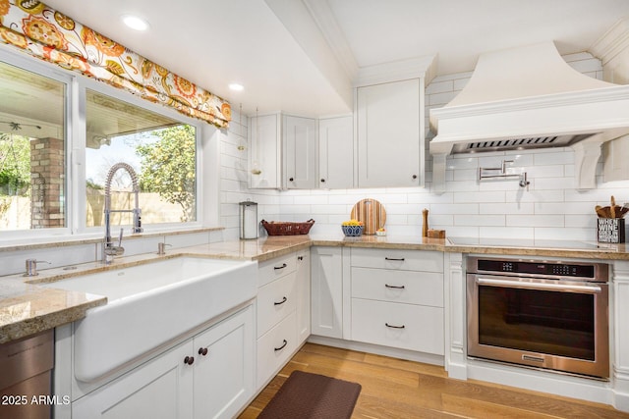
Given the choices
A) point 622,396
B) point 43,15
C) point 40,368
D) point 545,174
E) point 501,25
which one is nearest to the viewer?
point 40,368

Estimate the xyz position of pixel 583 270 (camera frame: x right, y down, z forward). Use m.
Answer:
(1.63, 0.37, 1.83)

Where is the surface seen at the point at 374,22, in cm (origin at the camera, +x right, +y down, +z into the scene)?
(40, -126, 202)

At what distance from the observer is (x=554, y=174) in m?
2.44

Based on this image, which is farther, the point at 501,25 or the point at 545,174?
the point at 545,174

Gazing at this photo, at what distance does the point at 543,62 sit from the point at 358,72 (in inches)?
54.1

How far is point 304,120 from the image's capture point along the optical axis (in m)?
2.91

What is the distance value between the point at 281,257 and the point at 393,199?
4.53ft

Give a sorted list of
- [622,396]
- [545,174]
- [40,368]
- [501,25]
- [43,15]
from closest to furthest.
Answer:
[40,368], [43,15], [622,396], [501,25], [545,174]

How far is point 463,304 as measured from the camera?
2.07m

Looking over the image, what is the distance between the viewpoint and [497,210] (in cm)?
259

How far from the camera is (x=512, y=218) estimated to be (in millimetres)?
2553

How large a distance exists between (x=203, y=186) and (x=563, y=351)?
110 inches

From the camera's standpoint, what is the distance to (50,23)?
4.46ft

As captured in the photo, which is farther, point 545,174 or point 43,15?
point 545,174

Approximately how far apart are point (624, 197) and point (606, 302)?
1009mm

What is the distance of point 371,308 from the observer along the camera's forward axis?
2.34 m

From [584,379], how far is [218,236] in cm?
266

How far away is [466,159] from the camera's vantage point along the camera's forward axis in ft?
8.77

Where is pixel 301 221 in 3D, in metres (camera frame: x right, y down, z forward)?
(-0.14, 0.13, 3.25)

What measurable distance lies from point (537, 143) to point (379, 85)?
1.32m

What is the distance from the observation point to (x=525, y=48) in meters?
2.26

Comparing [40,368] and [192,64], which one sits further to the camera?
[192,64]
